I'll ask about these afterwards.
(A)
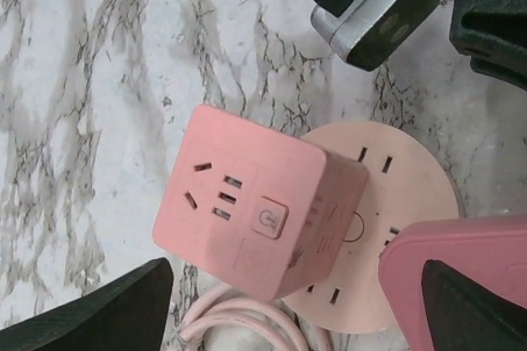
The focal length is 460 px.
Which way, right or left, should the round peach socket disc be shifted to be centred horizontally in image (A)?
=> Left
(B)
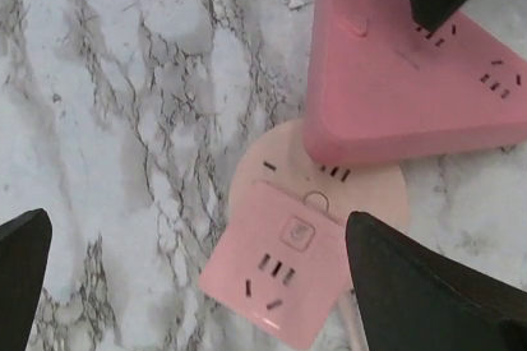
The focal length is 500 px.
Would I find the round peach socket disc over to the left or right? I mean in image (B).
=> Right
